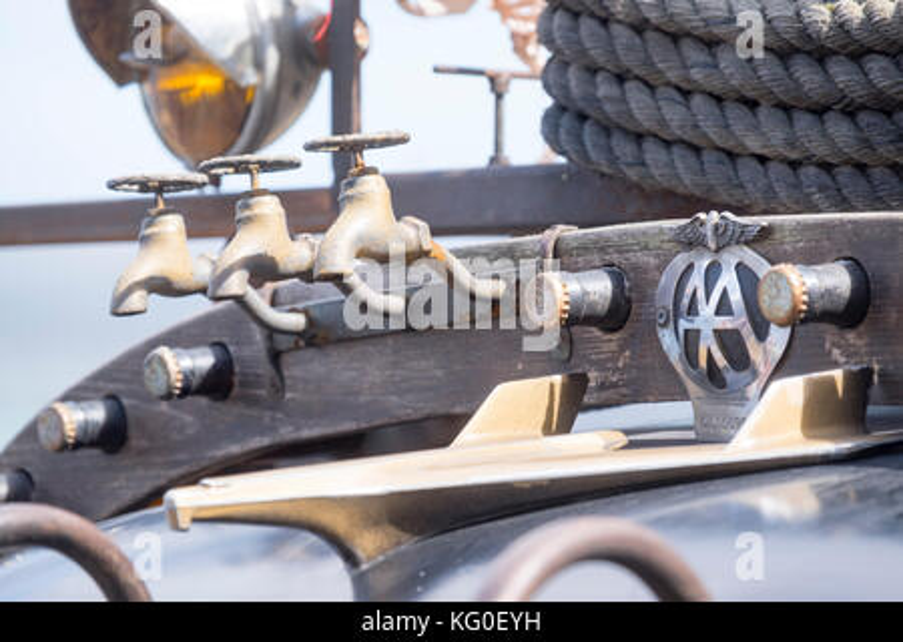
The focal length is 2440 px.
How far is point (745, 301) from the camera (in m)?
1.434
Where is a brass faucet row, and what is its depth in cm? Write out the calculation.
Position in the image: (273, 241)
Endpoints: (141, 249), (502, 281)
Size in the image = sqrt((502 - 141)^2 + (281 - 249)^2) = 362 px
Actual size: about 21.5 cm
Depth = focal length * actual size / size in the image = 2440 * 21.5 / 362 = 144.9 cm
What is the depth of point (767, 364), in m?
1.433
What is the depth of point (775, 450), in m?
1.321
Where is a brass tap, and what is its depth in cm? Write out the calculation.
Position in the image: (380, 229)
Endpoints: (314, 141), (478, 297)
Size in the image = sqrt((478 - 314)^2 + (297 - 141)^2) = 226 px
Actual size: about 13.3 cm
Depth = focal length * actual size / size in the image = 2440 * 13.3 / 226 = 143.6 cm
